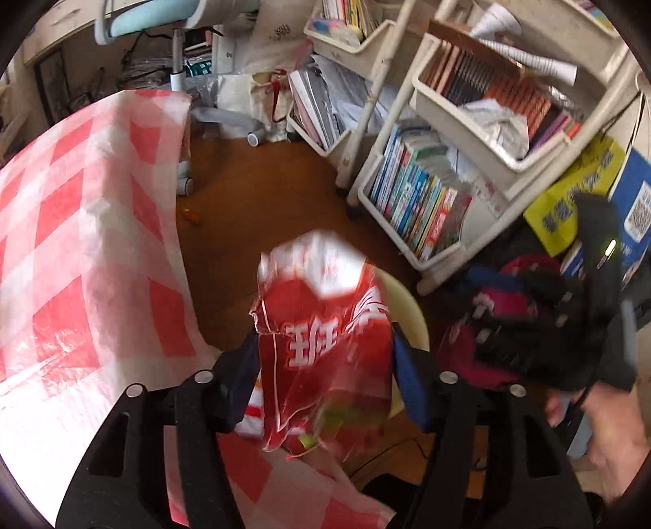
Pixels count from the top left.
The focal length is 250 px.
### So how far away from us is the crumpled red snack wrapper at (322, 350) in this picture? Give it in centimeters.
10.7

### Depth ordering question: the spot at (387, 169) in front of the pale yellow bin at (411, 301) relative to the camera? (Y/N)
N.

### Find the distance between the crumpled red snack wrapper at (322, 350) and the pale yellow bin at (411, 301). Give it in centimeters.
21.2

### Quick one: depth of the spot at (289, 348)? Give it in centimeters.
10.7

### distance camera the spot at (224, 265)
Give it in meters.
0.533

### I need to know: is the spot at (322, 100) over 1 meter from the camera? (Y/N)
N.

